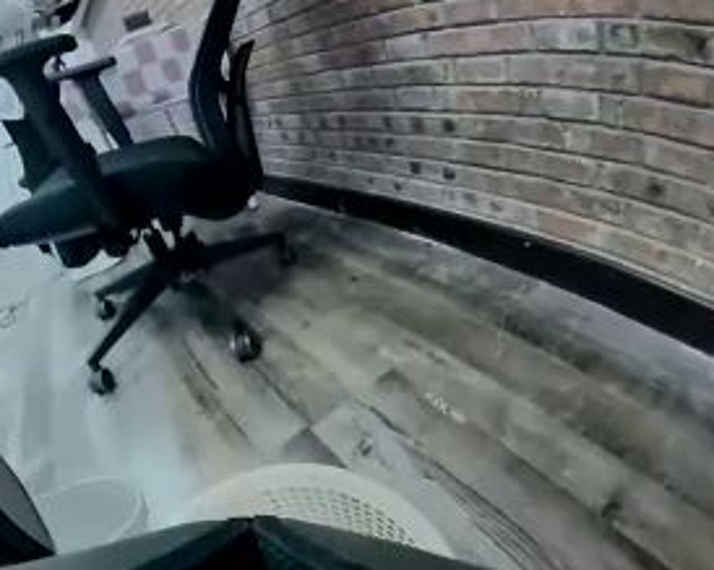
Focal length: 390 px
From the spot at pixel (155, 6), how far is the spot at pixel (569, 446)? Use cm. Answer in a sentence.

The distance of the spot at pixel (155, 6) from the spot at pixel (569, 446) is about 229.4 cm.

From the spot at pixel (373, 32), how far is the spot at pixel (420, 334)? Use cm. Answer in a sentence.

The distance of the spot at pixel (373, 32) from the spot at pixel (420, 334) is about 70.1 cm.

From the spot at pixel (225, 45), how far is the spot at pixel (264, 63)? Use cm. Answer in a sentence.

The distance of the spot at pixel (225, 45) from the spot at pixel (264, 63) is about 68.2 cm.

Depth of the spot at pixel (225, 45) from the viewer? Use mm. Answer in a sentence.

The distance from the camera to the spot at pixel (225, 45) is 654 mm.

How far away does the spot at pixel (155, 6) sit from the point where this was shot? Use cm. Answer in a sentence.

The spot at pixel (155, 6) is at a depth of 157.6 cm.

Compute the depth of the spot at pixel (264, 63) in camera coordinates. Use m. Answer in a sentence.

Measured from the camera, the spot at pixel (264, 63) is 1.255 m away.

